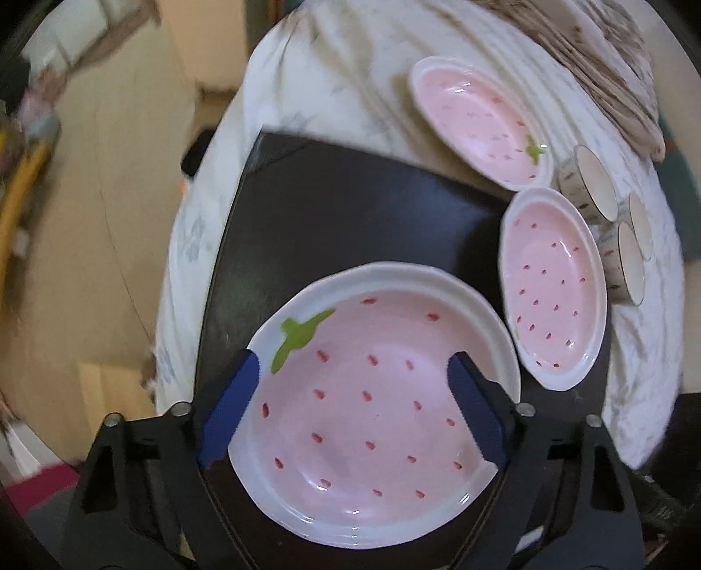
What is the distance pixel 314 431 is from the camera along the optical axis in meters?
0.152

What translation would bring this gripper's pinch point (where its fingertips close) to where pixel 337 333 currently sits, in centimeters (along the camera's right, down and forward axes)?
(-0.9, -0.4, 3.1)

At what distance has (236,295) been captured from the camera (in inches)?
6.51

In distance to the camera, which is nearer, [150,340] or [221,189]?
[221,189]

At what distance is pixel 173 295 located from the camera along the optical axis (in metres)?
0.161

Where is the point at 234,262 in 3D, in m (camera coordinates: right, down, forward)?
(-0.079, -0.013, 0.169)

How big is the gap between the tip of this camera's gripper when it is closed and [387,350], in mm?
50

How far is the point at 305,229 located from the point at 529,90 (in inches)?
17.61

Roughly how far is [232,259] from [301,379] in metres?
0.090

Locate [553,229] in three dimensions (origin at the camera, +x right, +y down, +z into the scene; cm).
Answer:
(22.0, -5.8, 23.1)

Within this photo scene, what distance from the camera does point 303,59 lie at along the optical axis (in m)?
0.205

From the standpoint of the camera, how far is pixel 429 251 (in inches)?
7.86

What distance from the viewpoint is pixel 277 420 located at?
0.142m

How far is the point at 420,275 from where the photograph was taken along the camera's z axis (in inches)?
6.34

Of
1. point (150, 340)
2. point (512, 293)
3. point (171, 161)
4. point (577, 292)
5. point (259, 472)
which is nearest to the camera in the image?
point (259, 472)

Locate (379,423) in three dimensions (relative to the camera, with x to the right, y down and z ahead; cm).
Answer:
(1.9, 9.5, 16.4)

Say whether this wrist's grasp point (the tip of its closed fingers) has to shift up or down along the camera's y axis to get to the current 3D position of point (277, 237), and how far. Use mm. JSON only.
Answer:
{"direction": "up", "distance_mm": 65}

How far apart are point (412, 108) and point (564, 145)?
28.8 cm

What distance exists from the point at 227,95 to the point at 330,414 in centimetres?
96.7

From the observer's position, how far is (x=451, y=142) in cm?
19.8

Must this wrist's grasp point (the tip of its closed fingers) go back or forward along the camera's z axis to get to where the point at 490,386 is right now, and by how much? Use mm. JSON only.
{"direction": "back", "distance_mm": 53}

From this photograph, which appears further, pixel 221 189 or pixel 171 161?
pixel 171 161

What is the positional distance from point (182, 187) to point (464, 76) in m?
0.716

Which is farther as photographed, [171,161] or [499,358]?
[171,161]

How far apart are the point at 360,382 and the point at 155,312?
0.634 m

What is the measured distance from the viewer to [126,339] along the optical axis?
51.8 cm

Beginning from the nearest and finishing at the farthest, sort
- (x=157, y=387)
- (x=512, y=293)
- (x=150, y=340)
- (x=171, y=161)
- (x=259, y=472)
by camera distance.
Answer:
1. (x=259, y=472)
2. (x=157, y=387)
3. (x=512, y=293)
4. (x=150, y=340)
5. (x=171, y=161)
